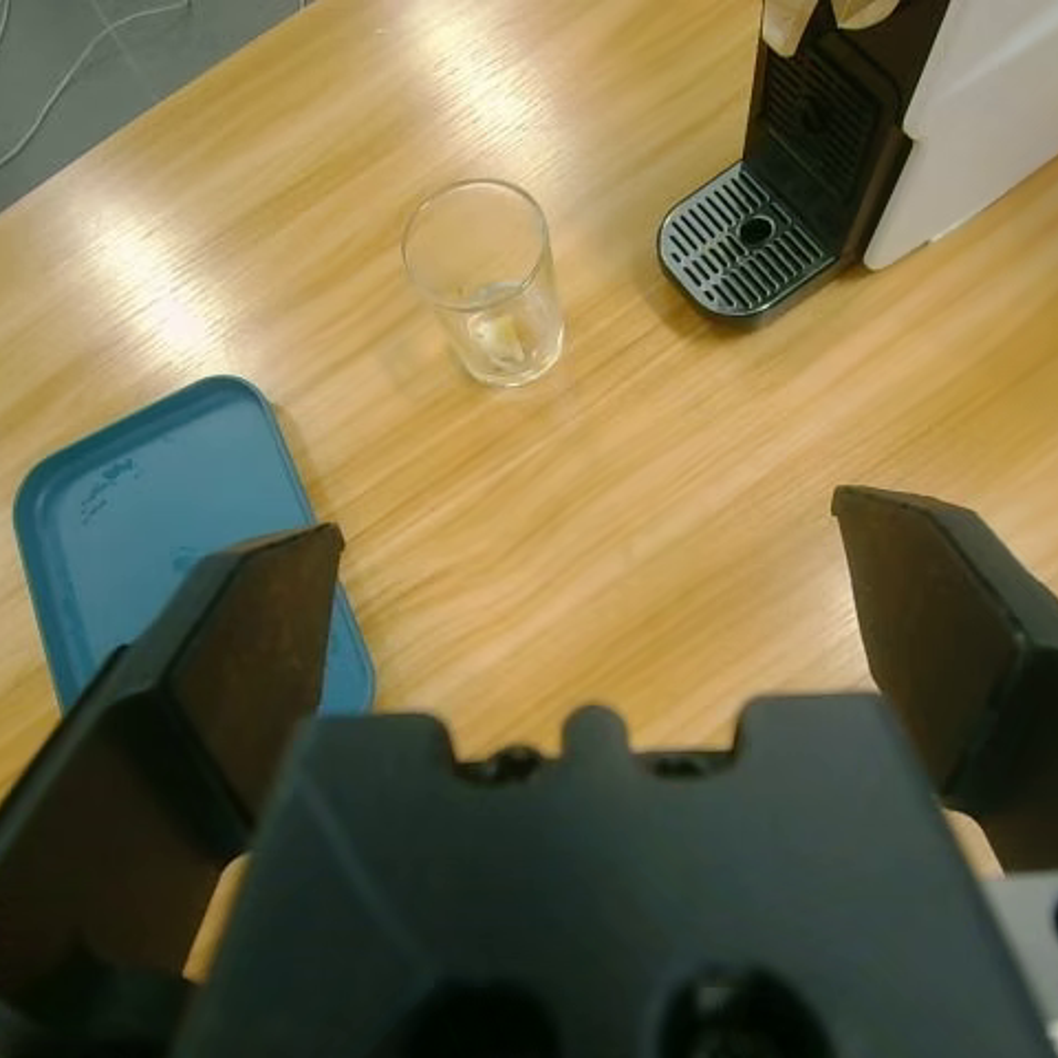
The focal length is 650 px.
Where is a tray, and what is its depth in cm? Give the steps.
Position in the image: (155, 541)
Edges: (32, 601), (275, 417)
Apparent span = √((275 − 32)² + (601 − 417)²) = 305 px
Actual span ≈ 17.5 cm
Distance = focal length × actual span / apparent span = 650 × 17.5 / 305 = 37.3 cm
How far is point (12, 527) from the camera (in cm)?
40.1
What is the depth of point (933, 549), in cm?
9.1
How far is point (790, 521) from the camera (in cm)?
35.5
